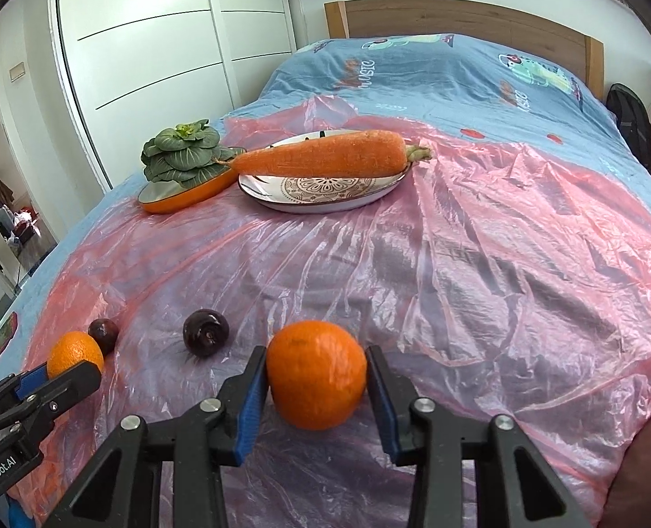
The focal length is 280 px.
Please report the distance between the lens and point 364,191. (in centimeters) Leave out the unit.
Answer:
24
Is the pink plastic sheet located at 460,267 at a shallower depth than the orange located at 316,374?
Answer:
no
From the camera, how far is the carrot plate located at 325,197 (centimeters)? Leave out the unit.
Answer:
24
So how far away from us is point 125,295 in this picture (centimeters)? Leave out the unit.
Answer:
19
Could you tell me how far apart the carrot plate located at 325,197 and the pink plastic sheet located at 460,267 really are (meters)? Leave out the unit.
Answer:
0.14
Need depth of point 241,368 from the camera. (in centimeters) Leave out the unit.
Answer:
14
